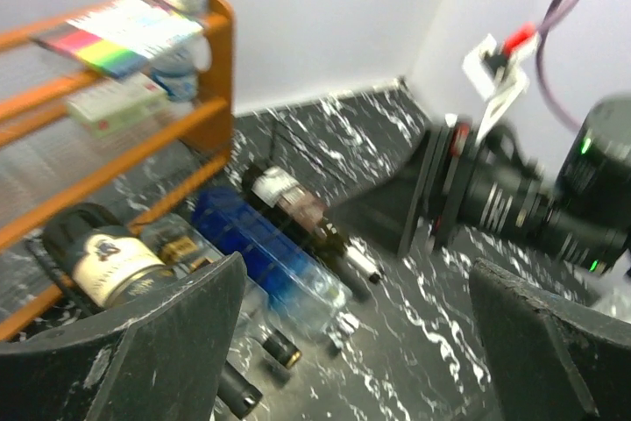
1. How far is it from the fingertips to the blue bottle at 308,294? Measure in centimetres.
39.7 cm.
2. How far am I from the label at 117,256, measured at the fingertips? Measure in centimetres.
34.2 cm.
